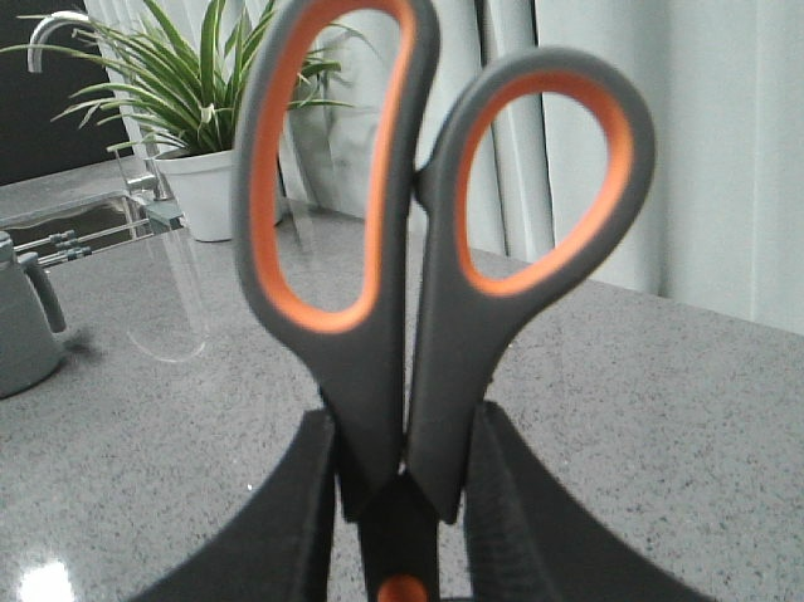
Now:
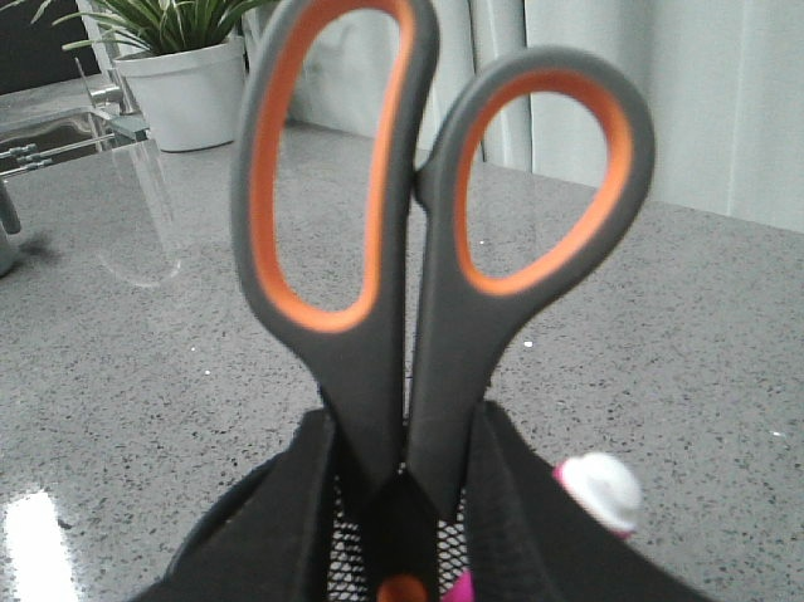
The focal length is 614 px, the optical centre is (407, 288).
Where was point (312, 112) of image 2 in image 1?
[340, 202]
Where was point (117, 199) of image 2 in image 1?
[155, 292]
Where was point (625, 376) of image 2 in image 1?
[662, 501]
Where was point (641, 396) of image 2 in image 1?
[679, 524]
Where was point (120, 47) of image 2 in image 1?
[159, 146]
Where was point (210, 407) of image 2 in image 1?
hidden
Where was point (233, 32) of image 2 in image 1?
hidden
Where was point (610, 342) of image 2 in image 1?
[645, 462]
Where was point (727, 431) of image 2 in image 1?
[766, 565]
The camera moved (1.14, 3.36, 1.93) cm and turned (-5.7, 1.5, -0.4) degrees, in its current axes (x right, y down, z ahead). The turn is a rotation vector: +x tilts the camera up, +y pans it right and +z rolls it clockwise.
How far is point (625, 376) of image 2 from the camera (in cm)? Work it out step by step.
In image 1: (662, 501)
Lens distortion: small
Without the rotation = (662, 501) rotated by (5.7, -1.5, 0.4) degrees = (635, 434)
Disparity in y = 434 - 376 = 58 px
Pixels from centre = 434 - 288 = 146 px
Depth = (focal length * move down - pixels from centre * move ahead) / disparity = (614 * 3.36 - 146 * 1.93) / 58 = (2063.04 - 281.78) / 58 = 1781.26 / 58 = 30.7 cm
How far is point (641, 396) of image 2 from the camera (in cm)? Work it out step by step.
In image 1: (679, 524)
Lens distortion: small
Without the rotation = (679, 524) rotated by (5.7, -1.5, 0.4) degrees = (650, 456)
Disparity in y = 456 - 396 = 60 px
Pixels from centre = 456 - 288 = 168 px
Depth = (focal length * move down - pixels from centre * move ahead) / disparity = (614 * 3.36 - 168 * 1.93) / 60 = (2063.04 - 324.24) / 60 = 1738.8 / 60 = 29.0 cm
